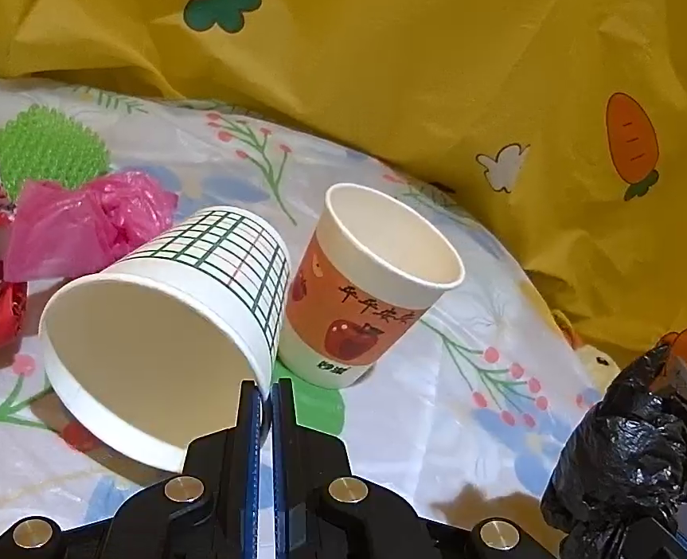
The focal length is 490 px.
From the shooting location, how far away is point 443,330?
1.071 ft

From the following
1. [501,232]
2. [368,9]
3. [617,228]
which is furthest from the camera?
[617,228]

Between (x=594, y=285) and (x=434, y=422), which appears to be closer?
(x=434, y=422)

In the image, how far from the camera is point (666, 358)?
0.155 meters

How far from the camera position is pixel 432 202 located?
45.9 cm

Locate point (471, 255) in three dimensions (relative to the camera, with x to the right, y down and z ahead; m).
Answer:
(0.113, -0.021, 0.416)

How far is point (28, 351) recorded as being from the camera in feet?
0.519

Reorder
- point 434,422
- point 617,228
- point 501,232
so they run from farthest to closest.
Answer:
point 617,228
point 501,232
point 434,422

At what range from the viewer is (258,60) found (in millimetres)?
389

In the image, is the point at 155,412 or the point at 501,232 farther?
the point at 501,232

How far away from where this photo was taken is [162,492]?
0.240 ft

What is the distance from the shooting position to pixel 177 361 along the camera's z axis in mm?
123

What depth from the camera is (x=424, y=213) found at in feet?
1.392

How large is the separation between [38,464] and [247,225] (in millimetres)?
112

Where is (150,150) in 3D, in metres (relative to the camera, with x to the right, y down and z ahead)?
(-0.131, -0.090, 0.306)

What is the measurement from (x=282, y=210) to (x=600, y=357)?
1.405 ft

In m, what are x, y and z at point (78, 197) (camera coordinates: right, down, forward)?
(-0.090, -0.028, 0.146)

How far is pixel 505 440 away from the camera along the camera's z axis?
27.1 centimetres

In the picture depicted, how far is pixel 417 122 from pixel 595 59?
10.27 inches

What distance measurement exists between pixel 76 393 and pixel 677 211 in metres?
0.759

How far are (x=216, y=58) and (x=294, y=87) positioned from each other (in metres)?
0.073

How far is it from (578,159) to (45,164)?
56.4cm
